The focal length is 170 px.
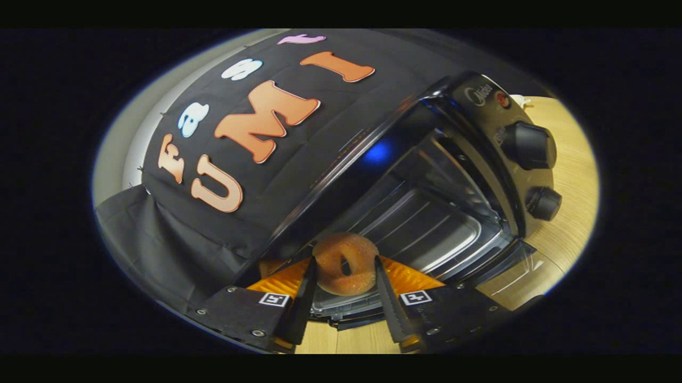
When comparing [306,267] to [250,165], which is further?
[250,165]

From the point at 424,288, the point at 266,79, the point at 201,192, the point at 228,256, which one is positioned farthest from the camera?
the point at 228,256

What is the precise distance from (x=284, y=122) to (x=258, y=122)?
9.6 centimetres

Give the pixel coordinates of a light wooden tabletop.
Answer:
[570, 175]

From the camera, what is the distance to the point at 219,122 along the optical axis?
0.452 meters

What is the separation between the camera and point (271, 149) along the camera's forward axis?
53.1 cm

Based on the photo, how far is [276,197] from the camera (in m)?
0.619

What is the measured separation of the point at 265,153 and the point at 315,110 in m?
0.238

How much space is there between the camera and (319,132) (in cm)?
52.1

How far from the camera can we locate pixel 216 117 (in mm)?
444

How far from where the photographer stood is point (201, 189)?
1.867 ft

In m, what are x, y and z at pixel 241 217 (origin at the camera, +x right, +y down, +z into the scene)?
(-0.455, 0.096, 0.660)

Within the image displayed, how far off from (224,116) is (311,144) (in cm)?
37.0

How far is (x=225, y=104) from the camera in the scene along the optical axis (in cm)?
42.7

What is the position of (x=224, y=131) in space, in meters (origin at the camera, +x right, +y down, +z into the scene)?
(-0.441, -0.279, 0.473)

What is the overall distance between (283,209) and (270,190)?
0.327 ft

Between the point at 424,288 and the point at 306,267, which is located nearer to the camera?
the point at 424,288

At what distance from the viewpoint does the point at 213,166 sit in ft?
1.728
